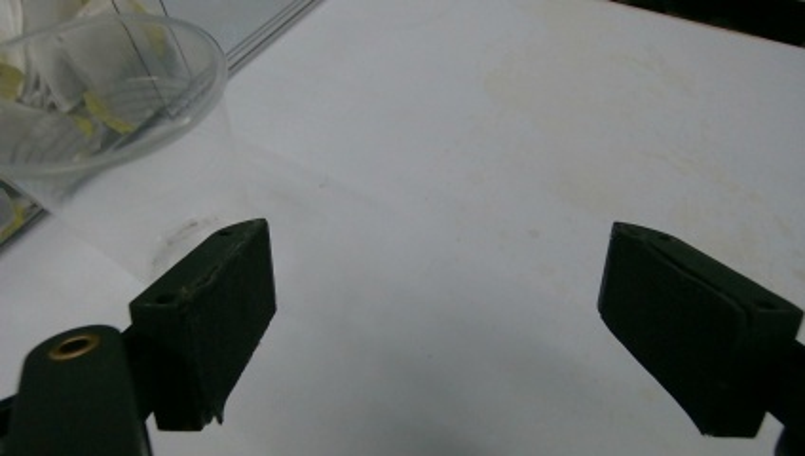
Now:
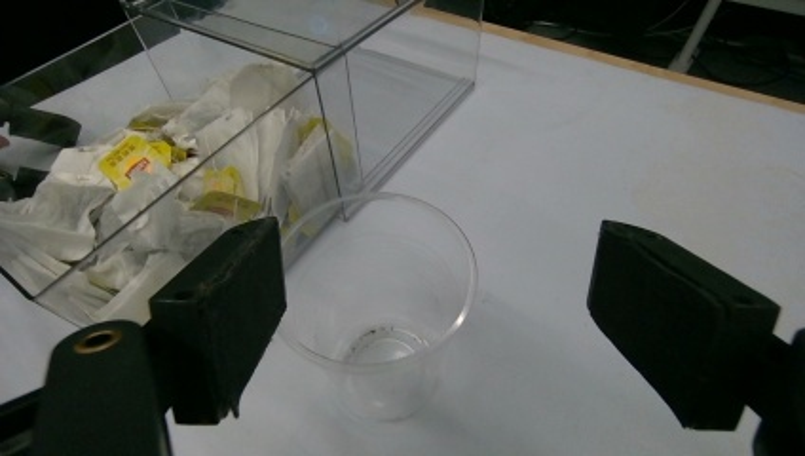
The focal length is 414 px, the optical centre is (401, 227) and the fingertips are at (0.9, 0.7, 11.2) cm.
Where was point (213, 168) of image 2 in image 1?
out of view
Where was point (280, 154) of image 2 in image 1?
[49, 16]
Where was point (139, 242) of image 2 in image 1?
out of view
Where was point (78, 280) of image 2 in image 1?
out of view
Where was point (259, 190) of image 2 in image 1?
[26, 60]
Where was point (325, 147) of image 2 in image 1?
[115, 16]
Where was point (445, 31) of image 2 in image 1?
out of view
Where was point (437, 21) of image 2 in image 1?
out of view
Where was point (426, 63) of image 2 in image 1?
out of view
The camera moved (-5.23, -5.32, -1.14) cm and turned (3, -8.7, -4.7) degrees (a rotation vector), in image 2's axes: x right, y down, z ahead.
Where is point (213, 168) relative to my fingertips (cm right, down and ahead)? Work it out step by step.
Same point in image 1: out of view, so can't triangulate
Depth by eye: about 16.8 cm
Right of the camera = (x - centre x) * depth / focal length = (213 - 401) * 16.8 / 414 = -7.6 cm
Down from the camera = (y - centre y) * depth / focal length = (168 - 227) * 16.8 / 414 = -2.4 cm
Offset = (right, down, depth) - fingertips = (-7.6, -2.4, 16.8) - (0.9, 0.7, 11.2) = (-8.5, -3.1, 5.6) cm
Between the fingers? no
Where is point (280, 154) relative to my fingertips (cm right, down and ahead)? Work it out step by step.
Same point in image 1: (49, 16)
Lens distortion: small
With the camera's turn undone = (49, 16) rotated by (-3, 8.7, 4.7) degrees = (167, 40)
Disparity in y = 40 - 154 = -114 px
Pixels from centre = 40 - 227 = -187 px
Depth = (focal length * move down - pixels from centre * move ahead) / disparity = (414 * (-5.32) - (-187) * (-1.14)) / (-114) = (-2202.48 - 213.18) / (-114) = -2415.66 / (-114) = 21.2 cm
Right of the camera = (x - centre x) * depth / focal length = (280 - 401) * 21.2 / 414 = -6.2 cm
Down from the camera = (y - centre y) * depth / focal length = (154 - 227) * 21.2 / 414 = -3.7 cm
Offset = (right, down, depth) - fingertips = (-6.2, -3.7, 21.2) - (0.9, 0.7, 11.2) = (-7.1, -4.4, 10.0) cm
Between the fingers? no
